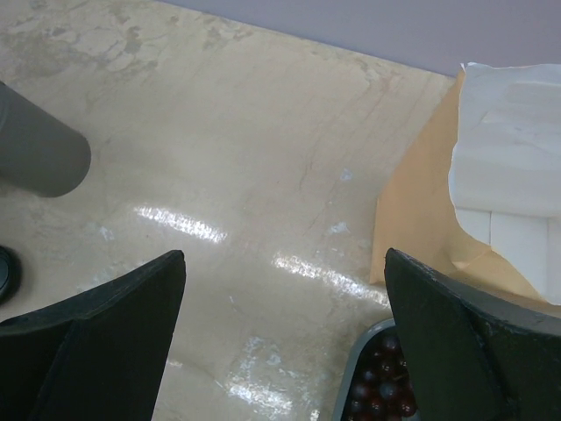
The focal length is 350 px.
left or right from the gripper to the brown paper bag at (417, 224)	right
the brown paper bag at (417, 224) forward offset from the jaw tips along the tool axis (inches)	2.7
